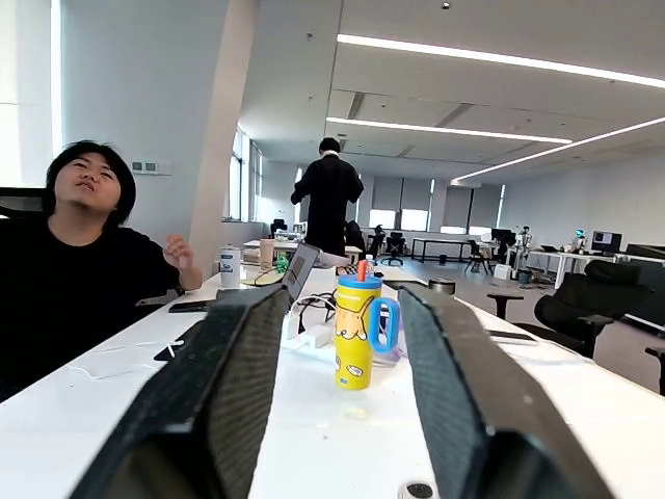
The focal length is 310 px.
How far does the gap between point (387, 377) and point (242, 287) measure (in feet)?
2.867

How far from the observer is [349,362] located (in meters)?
0.574

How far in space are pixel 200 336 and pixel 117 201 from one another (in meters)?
1.141

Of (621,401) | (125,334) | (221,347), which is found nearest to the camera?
(221,347)

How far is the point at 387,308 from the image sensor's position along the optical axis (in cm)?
53.7

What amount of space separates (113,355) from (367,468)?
575 millimetres

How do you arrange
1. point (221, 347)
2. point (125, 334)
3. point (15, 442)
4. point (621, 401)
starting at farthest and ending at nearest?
point (125, 334) → point (621, 401) → point (15, 442) → point (221, 347)

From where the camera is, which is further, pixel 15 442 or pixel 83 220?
pixel 83 220

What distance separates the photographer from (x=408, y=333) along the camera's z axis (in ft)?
0.288

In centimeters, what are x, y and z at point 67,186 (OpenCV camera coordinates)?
(-74.7, -23.4, 86.3)

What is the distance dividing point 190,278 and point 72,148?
0.501 metres

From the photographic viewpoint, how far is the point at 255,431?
0.072 metres

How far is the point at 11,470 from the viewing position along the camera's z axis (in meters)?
0.343

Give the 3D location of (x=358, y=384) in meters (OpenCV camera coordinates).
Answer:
(0.037, 0.207, 0.580)

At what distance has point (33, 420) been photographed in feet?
1.421

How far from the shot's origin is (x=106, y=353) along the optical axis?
663 mm

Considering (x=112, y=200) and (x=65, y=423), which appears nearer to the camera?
(x=65, y=423)

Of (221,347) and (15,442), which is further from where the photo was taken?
(15,442)

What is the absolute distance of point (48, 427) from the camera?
42.1cm

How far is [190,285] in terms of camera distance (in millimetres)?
1135

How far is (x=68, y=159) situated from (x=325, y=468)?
108.4 cm

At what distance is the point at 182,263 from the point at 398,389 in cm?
82.0

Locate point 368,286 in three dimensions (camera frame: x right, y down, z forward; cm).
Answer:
(5.1, 2.6, 55.0)
